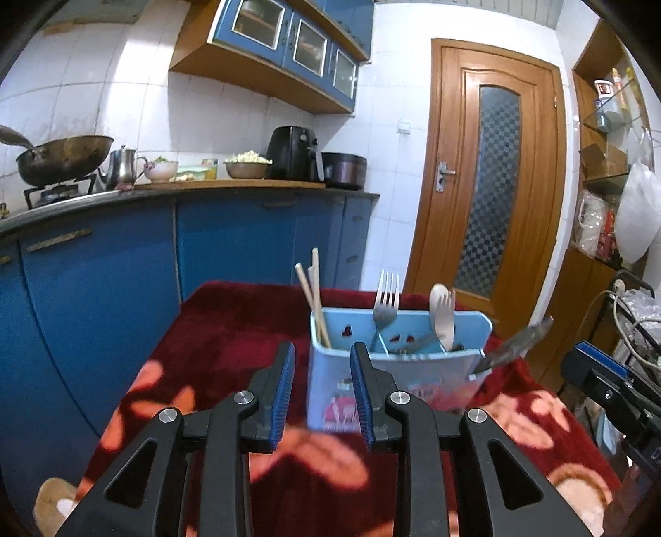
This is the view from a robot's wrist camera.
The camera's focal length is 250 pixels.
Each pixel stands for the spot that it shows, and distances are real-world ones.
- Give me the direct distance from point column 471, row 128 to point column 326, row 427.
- 156.2 centimetres.
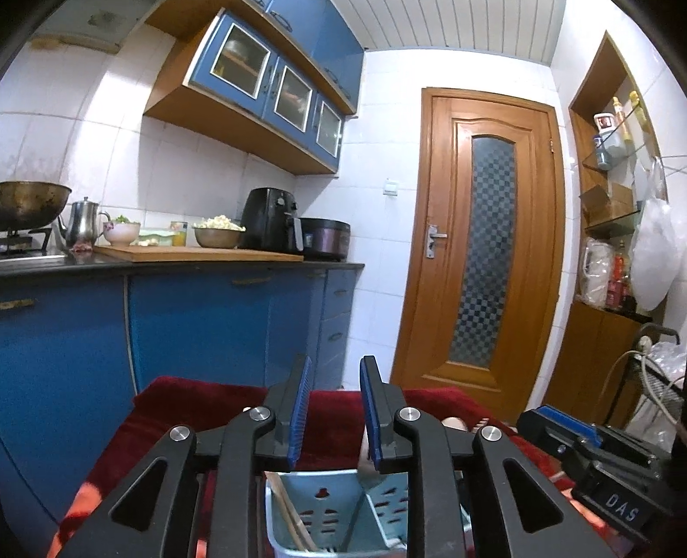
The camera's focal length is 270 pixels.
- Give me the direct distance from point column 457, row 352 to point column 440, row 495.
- 147.4 centimetres.
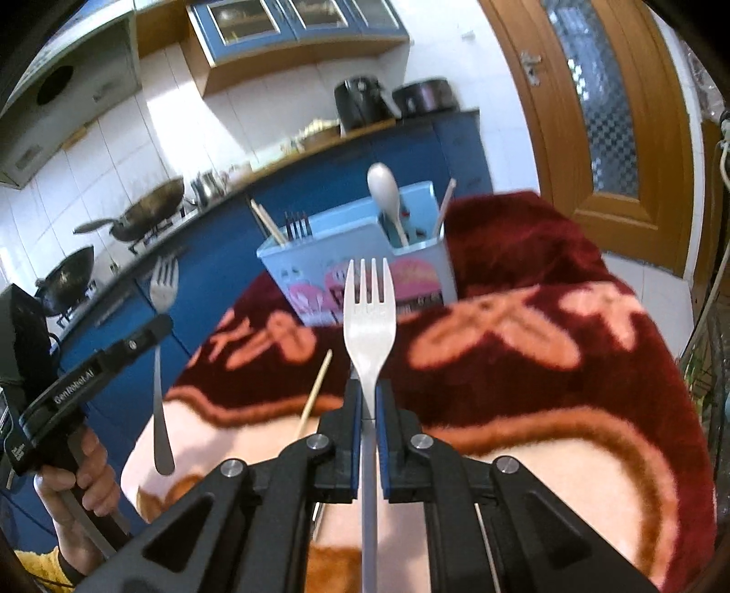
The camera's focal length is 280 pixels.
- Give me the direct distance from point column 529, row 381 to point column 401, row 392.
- 9.5 centimetres.
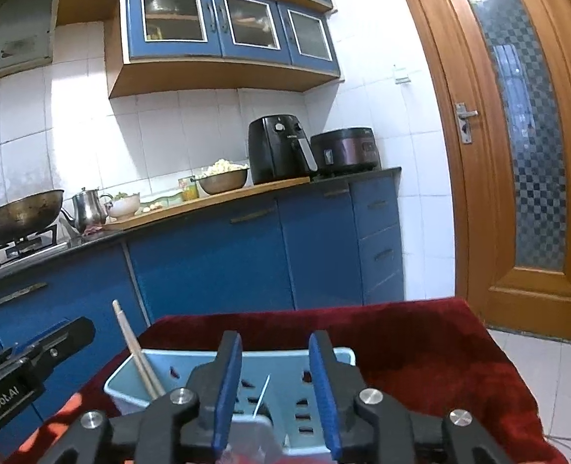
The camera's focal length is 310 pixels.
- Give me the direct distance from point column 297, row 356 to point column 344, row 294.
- 100.4 centimetres.
